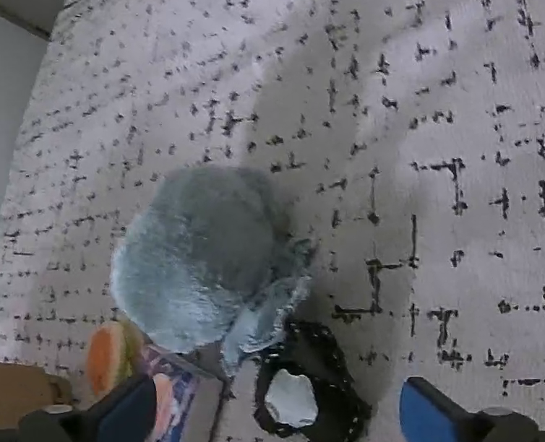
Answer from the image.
the spot at pixel (142, 2) range from camera - 470 mm
the spot at pixel (114, 112) distance from lens - 448 mm
nearest to cam (the spot at pixel (159, 356)|the spot at pixel (324, 319)) - The spot at pixel (324, 319)
the spot at pixel (265, 120) distance from lens - 325 mm
the spot at pixel (286, 91) depth - 320 mm
straight-line distance the spot at pixel (159, 356) to the spot at pixel (265, 120) - 153 mm
measured depth of the spot at pixel (431, 142) - 235 mm
line length the spot at pixel (142, 2) to the spot at pixel (431, 142) - 349 mm
